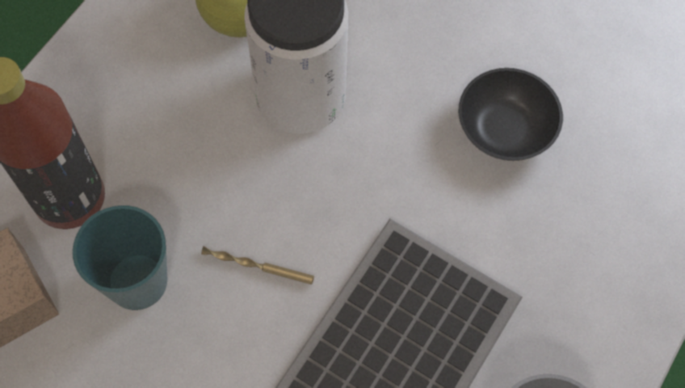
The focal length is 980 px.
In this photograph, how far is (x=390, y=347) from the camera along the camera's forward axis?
2.602ft

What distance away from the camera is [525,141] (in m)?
0.886

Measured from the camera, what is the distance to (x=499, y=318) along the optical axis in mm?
808

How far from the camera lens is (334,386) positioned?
30.70 inches

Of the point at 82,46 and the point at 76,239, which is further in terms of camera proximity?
the point at 82,46

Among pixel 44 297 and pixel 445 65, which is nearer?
pixel 44 297

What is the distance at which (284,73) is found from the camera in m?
0.790

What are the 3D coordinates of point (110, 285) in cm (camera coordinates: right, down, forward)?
(-19.4, 7.7, 82.4)

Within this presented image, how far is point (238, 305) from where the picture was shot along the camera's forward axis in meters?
0.823

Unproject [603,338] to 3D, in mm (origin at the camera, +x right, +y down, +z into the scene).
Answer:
(217, 120, 816)

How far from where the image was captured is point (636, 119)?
2.956ft

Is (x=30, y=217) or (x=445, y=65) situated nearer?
(x=30, y=217)

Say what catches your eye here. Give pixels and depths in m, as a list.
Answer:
- bowl (510, 114): 0.897 m

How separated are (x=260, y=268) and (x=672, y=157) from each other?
1.255 ft

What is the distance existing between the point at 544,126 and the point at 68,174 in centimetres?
41.4

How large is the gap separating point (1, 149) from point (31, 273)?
11.6cm

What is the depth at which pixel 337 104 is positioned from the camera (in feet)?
2.852

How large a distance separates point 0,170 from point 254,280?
250 millimetres
